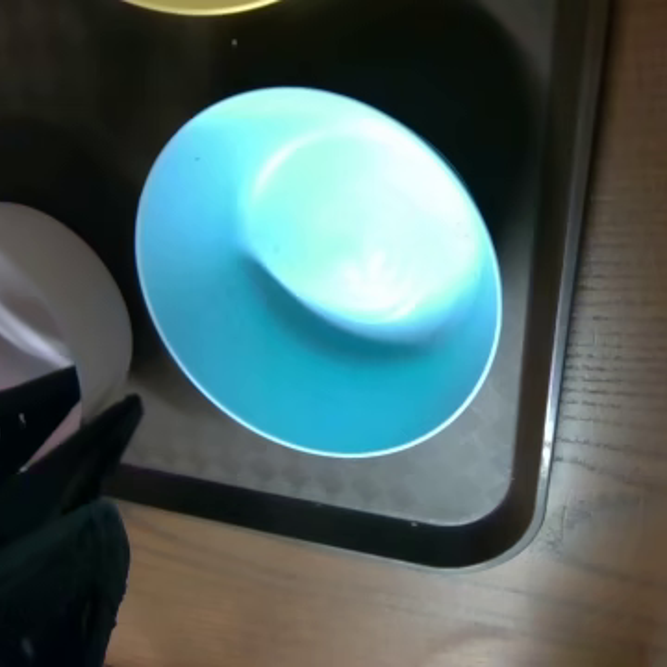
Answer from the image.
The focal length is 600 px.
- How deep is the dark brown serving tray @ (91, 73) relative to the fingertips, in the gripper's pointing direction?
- 16.9 cm
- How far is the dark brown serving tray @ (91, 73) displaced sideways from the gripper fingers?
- left by 11.9 cm
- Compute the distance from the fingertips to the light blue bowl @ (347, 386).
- 13.7 cm
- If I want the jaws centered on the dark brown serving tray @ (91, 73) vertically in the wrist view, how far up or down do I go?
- up by 6.6 cm
